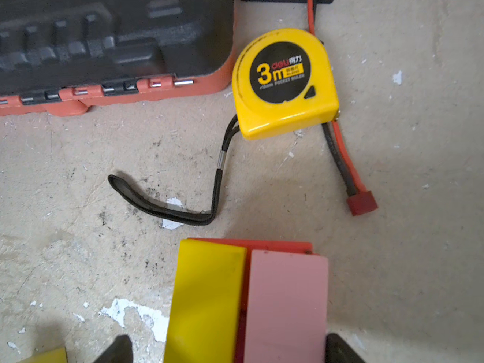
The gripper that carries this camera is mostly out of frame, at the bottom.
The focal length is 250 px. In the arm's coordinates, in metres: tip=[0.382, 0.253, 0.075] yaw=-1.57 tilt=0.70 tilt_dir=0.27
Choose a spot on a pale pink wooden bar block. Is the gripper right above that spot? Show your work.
Pale pink wooden bar block: pixel (283, 340)
Spot straight below the gripper: (225, 346)
Error right in the picture ≈ 0.022 m
Error up in the picture ≈ 0.003 m
Picture right, in the arm's axes = (cos(yaw), sin(yaw)) = (cos(-1.57), sin(-1.57)) = (0.001, -1.000)
Picture up, in the arm's axes = (-sin(yaw), cos(yaw)) = (1.000, 0.001)
Move = error right * picture right + error up * picture up = 0.022 * (0.001, -1.000) + 0.003 * (1.000, 0.001) = (0.003, -0.022) m
Target = tip + move = (0.382, 0.253) + (0.003, -0.022) = (0.385, 0.231) m
Distance to move = sqrt(0.003^2 + (-0.022)^2) = 0.022 m
Lined up (within 0.02 m)? 0.022 >= 0.02, so no
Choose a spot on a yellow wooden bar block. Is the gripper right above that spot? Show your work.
Yellow wooden bar block: pixel (201, 321)
Spot straight below the gripper: (225, 346)
Error right in the picture ≈ -0.010 m
Error up in the picture ≈ 0.008 m
Picture right, in the arm's axes = (cos(yaw), sin(yaw)) = (cos(-1.57), sin(-1.57)) = (0.001, -1.000)
Picture up, in the arm's axes = (-sin(yaw), cos(yaw)) = (1.000, 0.001)
Move = error right * picture right + error up * picture up = -0.010 * (0.001, -1.000) + 0.008 * (1.000, 0.001) = (0.008, 0.010) m
Target = tip + move = (0.382, 0.253) + (0.008, 0.010) = (0.390, 0.263) m
Distance to move = sqrt(0.008^2 + 0.010^2) = 0.013 m
Lined up (within 0.02 m)? 0.013 < 0.02, so yes
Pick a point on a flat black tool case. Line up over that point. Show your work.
Flat black tool case: pixel (45, 43)
Spot straight below the gripper: (225, 346)
Error right in the picture ≈ -0.104 m
Error up in the picture ≈ 0.146 m
Picture right, in the arm's axes = (cos(yaw), sin(yaw)) = (cos(-1.57), sin(-1.57)) = (0.001, -1.000)
Picture up, in the arm's axes = (-sin(yaw), cos(yaw)) = (1.000, 0.001)
Move = error right * picture right + error up * picture up = -0.104 * (0.001, -1.000) + 0.146 * (1.000, 0.001) = (0.146, 0.104) m
Target = tip + move = (0.382, 0.253) + (0.146, 0.104) = (0.528, 0.357) m
Distance to move = sqrt(0.146^2 + 0.104^2) = 0.179 m
Lined up before the move (within 0.02 m)? 0.179 >= 0.02, so no
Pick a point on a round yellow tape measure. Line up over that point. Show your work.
Round yellow tape measure: pixel (283, 85)
Spot straight below the gripper: (225, 346)
Error right in the picture ≈ 0.029 m
Error up in the picture ≈ 0.124 m
Picture right, in the arm's axes = (cos(yaw), sin(yaw)) = (cos(-1.57), sin(-1.57)) = (0.001, -1.000)
Picture up, in the arm's axes = (-sin(yaw), cos(yaw)) = (1.000, 0.001)
Move = error right * picture right + error up * picture up = 0.029 * (0.001, -1.000) + 0.124 * (1.000, 0.001) = (0.124, -0.029) m
Target = tip + move = (0.382, 0.253) + (0.124, -0.029) = (0.506, 0.224) m
Distance to move = sqrt(0.124^2 + (-0.029)^2) = 0.127 m
Lined up before the move (within 0.02 m)? 0.127 >= 0.02, so no
